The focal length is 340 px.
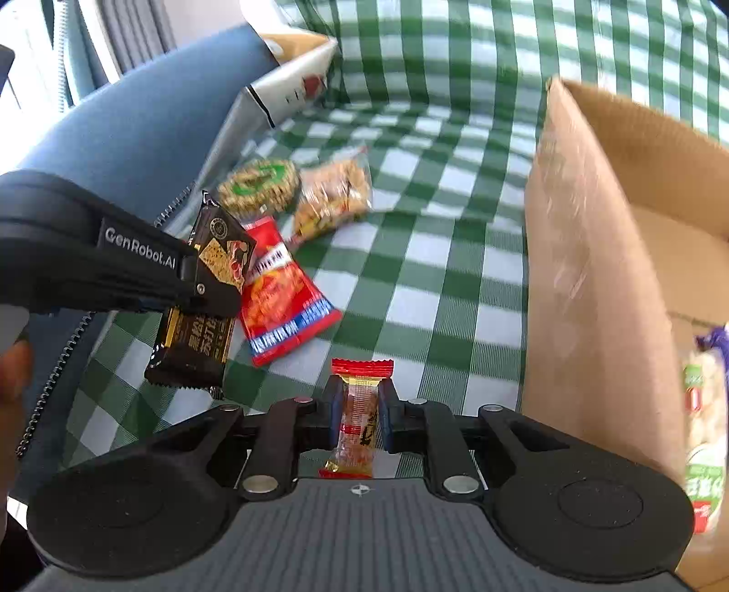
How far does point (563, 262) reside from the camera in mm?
159

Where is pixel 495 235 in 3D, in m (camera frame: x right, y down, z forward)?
(0.117, -0.062, 0.275)

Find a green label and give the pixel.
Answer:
(703,432)

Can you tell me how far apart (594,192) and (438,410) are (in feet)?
0.381

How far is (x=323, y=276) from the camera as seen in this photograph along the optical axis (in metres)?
0.261

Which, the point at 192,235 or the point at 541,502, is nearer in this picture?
the point at 541,502

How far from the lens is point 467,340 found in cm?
21.9

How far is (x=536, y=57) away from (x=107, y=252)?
0.493 metres

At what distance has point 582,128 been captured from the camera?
134 millimetres

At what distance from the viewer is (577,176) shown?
142 millimetres

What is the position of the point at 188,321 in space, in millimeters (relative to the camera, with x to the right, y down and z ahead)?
(-90, 8, 163)

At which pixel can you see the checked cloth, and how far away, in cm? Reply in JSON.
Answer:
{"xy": [433, 283], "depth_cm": 25.0}

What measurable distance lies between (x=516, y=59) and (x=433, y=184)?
0.237 m

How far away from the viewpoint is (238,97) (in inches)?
12.63

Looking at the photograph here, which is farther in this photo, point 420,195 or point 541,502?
point 420,195

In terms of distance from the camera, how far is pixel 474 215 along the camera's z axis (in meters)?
0.289

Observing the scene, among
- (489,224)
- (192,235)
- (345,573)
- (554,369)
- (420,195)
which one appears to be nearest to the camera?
(345,573)

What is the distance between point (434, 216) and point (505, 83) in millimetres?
249

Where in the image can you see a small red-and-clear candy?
(359,410)

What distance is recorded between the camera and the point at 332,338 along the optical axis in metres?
0.227
